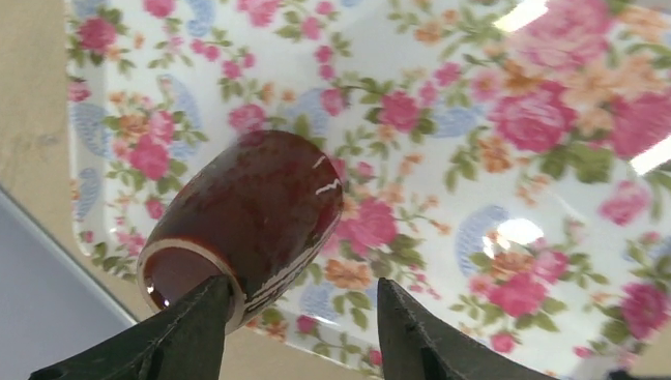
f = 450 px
nearer the camera? the spot at pixel 583,224 or the rounded mug near 254,210 -> The rounded mug near 254,210
Let me know the depth of the spot at pixel 472,158. Round it. -> 20 centimeters
Could you work out the distance between the spot at pixel 567,35 and the rounded mug near 254,210? Round it. -> 14 centimeters
Which object lies further away from the lens, the spot at pixel 632,117 or the spot at pixel 372,282? -> The spot at pixel 372,282
